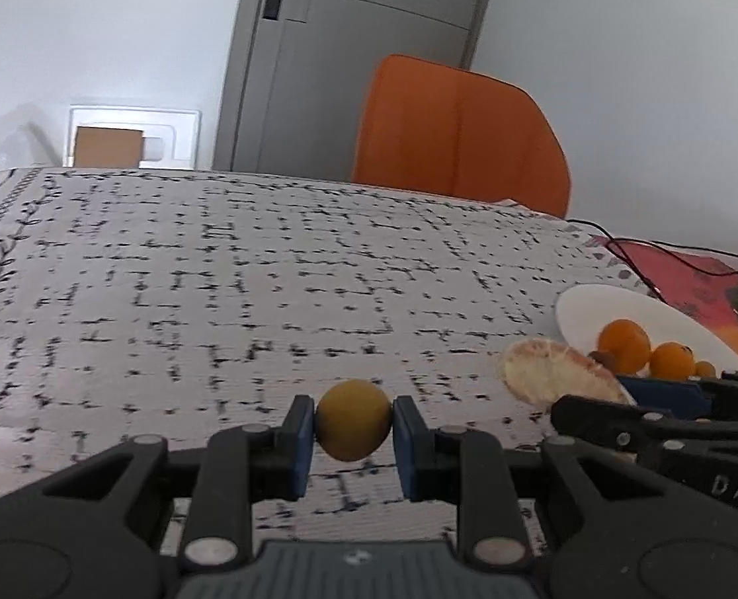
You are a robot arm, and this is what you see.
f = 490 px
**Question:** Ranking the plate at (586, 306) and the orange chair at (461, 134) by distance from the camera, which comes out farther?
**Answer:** The orange chair.

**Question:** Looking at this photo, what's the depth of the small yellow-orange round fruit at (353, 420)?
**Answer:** 0.143 metres.

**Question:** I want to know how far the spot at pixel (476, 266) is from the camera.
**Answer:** 0.428 metres.

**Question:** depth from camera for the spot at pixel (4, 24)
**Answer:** 1.093 metres.

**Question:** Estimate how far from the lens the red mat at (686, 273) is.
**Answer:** 0.647 metres.

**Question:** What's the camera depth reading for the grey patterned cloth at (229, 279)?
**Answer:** 0.319 metres.

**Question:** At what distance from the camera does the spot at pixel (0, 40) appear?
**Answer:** 1.115 metres.

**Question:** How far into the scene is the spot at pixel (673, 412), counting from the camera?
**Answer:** 0.199 metres.

